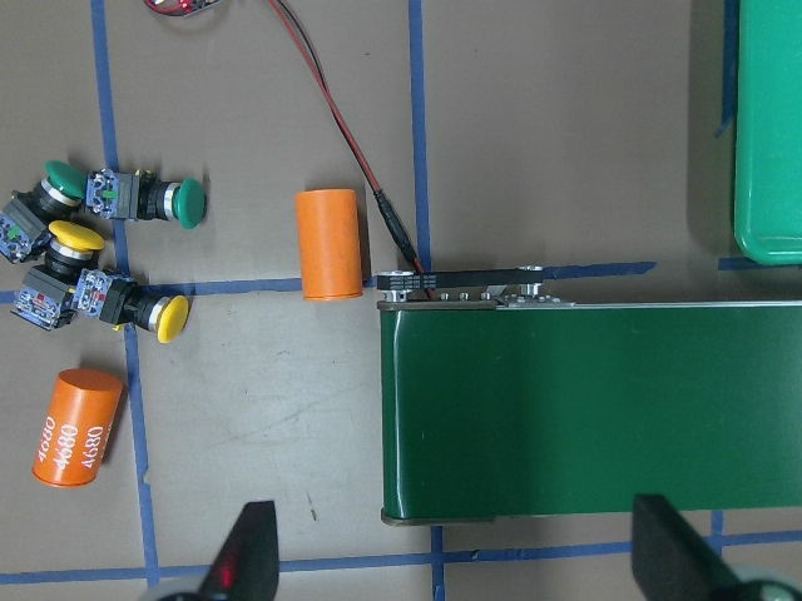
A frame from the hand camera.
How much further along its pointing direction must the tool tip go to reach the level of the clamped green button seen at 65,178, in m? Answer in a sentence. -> Along the tool axis, the clamped green button seen at 65,178 sits beyond the tool tip by 0.296 m.
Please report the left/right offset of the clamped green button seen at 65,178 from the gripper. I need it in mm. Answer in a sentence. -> The lateral shift required before the jaws line up with the clamped green button seen at 65,178 is 272 mm to the left.
